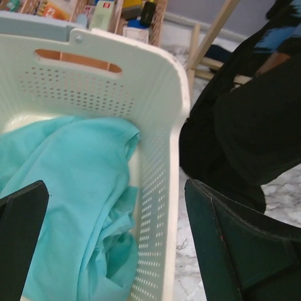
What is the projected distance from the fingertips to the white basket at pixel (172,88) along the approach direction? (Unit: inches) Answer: 6.6 inches from the fingertips.
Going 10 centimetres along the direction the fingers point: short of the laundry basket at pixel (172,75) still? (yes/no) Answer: Yes.
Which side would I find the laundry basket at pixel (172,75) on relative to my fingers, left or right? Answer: I'd say right.
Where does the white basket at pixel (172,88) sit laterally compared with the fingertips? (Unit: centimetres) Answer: It comes to 6.2 centimetres right.
